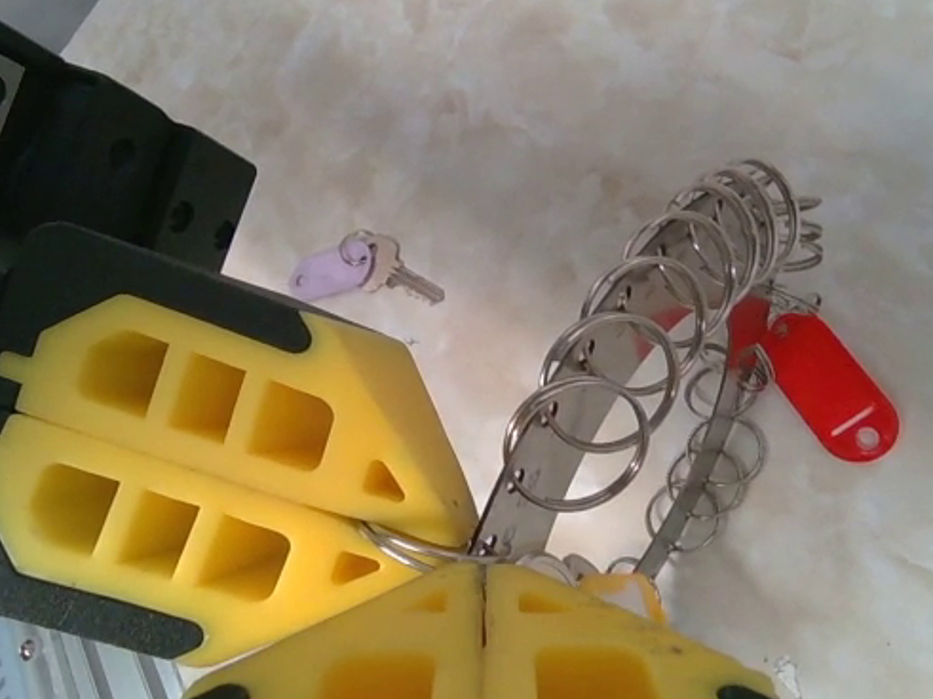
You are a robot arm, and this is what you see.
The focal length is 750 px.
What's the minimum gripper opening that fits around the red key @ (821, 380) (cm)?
2.1 cm.
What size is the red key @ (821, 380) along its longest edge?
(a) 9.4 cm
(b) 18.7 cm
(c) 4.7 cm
c
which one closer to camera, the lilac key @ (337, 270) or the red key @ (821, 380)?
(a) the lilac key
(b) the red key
b
